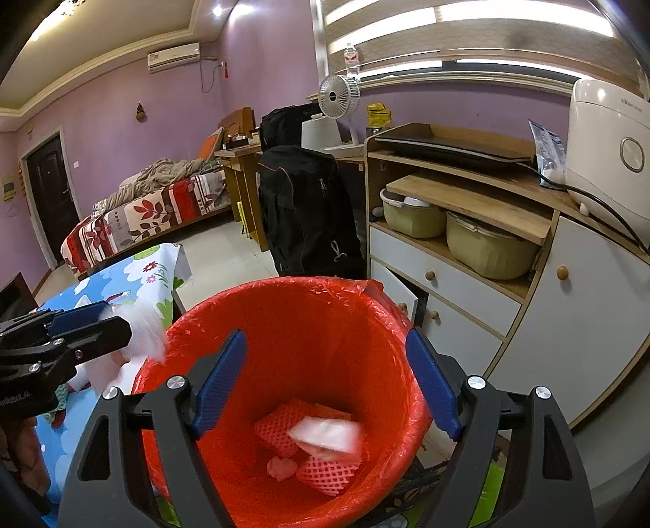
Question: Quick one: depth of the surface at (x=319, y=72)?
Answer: 105.3 centimeters

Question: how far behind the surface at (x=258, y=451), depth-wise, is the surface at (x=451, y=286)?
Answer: 24.4 centimeters

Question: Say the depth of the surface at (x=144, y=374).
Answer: 18.2 centimeters

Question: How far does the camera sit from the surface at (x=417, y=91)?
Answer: 67.7 centimeters

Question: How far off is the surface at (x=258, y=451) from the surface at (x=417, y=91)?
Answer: 106.6 centimeters

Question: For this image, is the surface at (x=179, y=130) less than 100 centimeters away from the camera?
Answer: No

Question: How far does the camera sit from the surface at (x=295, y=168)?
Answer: 69.1 centimeters

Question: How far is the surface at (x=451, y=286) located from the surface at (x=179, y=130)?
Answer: 381.2 centimeters

